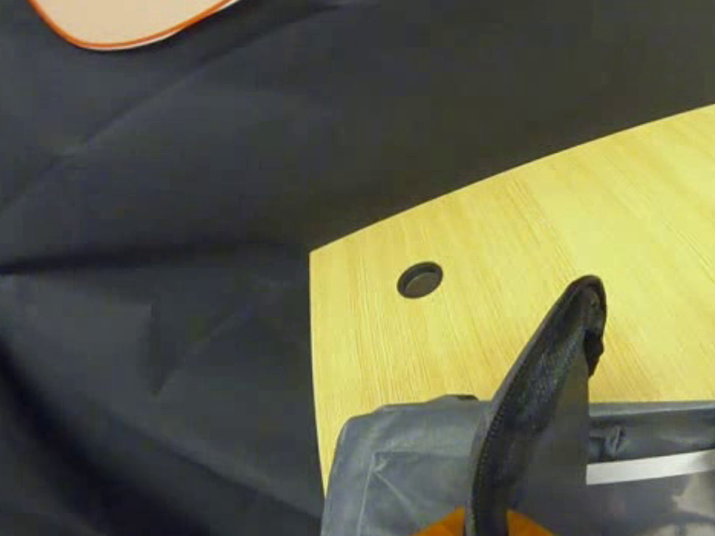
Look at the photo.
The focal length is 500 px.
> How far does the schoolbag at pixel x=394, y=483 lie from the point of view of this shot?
About 36.4 cm
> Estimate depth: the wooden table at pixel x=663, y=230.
About 46.3 cm
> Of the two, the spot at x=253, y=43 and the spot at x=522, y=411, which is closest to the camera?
The spot at x=522, y=411
